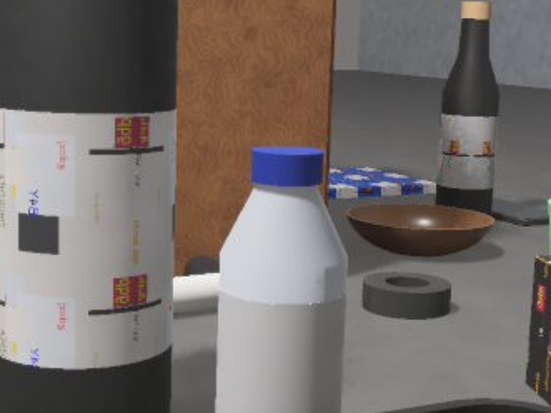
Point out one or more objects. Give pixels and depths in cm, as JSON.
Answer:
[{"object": "bottle", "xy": [280, 302], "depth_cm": 41.1}, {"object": "bowl", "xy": [420, 218], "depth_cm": 100.5}]

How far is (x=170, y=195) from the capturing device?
489mm

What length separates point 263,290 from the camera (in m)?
0.412

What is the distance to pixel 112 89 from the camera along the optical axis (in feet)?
1.478

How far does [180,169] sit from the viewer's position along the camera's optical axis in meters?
0.780

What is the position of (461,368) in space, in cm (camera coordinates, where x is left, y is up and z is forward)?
(-11.1, -9.6, 61.3)

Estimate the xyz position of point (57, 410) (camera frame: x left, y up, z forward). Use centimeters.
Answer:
(9.9, -9.3, 47.0)

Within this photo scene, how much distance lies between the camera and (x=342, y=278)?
0.425m

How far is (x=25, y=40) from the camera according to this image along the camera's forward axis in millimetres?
446

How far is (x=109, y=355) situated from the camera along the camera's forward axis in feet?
1.542

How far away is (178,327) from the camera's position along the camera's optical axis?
2.225 ft
